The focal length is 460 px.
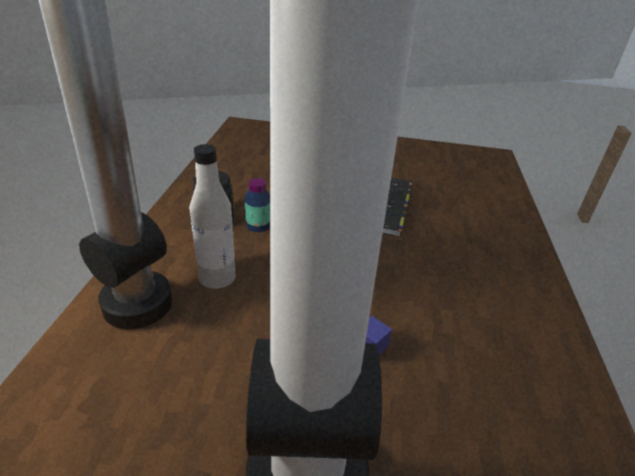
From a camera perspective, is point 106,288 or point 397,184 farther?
point 397,184

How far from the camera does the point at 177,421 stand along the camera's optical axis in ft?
1.826

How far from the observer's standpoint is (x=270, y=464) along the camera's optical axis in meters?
0.485

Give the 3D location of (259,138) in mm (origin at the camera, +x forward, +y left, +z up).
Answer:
(1218, 153, 263)

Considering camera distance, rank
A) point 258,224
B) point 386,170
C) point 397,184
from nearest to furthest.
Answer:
point 386,170 < point 258,224 < point 397,184

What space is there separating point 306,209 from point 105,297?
508 mm

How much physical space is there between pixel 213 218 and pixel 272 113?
0.424 metres

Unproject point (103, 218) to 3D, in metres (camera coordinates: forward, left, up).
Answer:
(0.574, 0.264, 0.024)

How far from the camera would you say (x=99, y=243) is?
589 mm

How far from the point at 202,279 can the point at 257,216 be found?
17.1 cm

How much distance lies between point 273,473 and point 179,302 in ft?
1.078

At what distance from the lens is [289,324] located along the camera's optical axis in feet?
1.072

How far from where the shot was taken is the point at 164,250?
2.153 ft

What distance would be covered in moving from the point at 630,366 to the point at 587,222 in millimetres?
1034

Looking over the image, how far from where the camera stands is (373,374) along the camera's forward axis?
38.1 cm

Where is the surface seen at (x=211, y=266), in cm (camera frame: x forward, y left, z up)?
(72.0, 16.5, -4.5)

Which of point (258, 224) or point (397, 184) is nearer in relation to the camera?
point (258, 224)

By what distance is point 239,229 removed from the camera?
2.889 ft

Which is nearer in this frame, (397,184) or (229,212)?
(229,212)

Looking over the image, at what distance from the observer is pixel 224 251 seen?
712mm

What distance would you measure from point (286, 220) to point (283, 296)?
0.202 feet

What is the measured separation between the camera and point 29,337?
1698 millimetres

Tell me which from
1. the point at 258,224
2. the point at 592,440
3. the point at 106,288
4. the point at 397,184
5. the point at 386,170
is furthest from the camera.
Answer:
the point at 397,184
